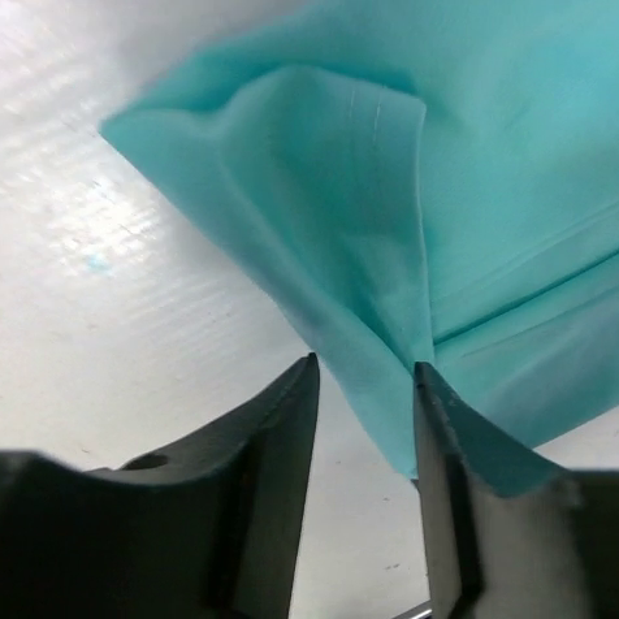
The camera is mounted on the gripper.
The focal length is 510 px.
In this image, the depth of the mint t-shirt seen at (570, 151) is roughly 17 cm.
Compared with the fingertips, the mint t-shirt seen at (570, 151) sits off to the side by 7 cm to the right.
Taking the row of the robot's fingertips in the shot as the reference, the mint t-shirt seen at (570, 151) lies above it.
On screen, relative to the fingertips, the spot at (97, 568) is lower.
